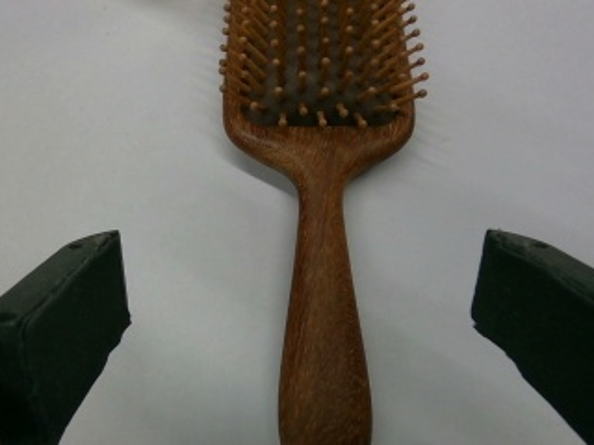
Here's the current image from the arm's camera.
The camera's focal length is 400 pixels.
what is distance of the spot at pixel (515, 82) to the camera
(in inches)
8.0 inches
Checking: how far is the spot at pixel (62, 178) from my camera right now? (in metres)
0.172 metres
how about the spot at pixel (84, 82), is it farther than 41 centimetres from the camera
No
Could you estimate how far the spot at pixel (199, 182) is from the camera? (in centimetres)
17.5 centimetres
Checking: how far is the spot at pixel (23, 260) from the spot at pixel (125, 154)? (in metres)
0.062 metres
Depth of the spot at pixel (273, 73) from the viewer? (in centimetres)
16.9 centimetres
